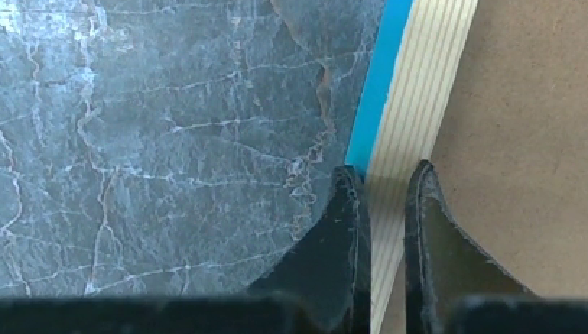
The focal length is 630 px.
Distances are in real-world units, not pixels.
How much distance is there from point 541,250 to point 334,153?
0.065m

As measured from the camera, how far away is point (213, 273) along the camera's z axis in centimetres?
17.3

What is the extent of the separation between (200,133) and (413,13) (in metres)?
0.059

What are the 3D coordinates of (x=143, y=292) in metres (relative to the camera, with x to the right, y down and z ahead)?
(-0.037, 0.032, 0.173)

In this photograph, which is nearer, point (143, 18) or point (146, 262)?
point (143, 18)

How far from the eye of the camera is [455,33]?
14.1 cm

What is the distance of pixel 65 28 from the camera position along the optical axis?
14.4 cm

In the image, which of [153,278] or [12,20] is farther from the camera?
[153,278]

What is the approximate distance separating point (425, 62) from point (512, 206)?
0.163ft

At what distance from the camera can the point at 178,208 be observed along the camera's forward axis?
0.164m

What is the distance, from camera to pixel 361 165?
0.507 feet

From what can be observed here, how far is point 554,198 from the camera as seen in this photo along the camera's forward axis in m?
0.164

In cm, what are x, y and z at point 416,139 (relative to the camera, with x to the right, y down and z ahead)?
(3.0, -0.7, 15.0)

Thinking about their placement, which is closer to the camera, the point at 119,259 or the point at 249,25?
the point at 249,25

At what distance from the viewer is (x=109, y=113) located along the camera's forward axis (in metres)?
0.153

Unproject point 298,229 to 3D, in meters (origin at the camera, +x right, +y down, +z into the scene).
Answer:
(0.002, 0.016, 0.170)

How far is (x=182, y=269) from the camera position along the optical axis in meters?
0.171

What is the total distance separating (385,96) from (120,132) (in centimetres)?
6.3

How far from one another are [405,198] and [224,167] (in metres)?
0.057

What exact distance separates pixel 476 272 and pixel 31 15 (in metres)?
0.110

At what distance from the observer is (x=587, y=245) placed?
0.561 ft
